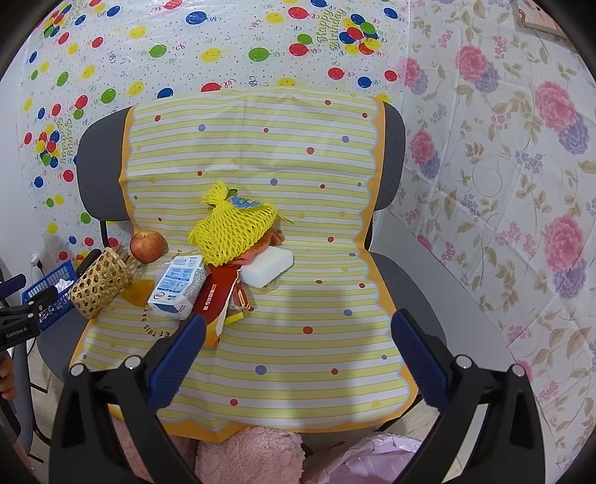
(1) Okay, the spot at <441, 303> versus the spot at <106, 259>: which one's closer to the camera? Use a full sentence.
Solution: The spot at <441, 303> and the spot at <106, 259> differ in depth, and the closer of them is the spot at <106, 259>.
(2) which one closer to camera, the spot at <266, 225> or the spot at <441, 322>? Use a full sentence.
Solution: Comparing how far the spot at <266, 225> and the spot at <441, 322> are from the camera, the nearer is the spot at <266, 225>.
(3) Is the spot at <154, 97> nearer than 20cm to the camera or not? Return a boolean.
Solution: false
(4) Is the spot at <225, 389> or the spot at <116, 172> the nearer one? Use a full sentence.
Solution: Weighing the spot at <225, 389> against the spot at <116, 172> for camera distance, the nearer is the spot at <225, 389>.
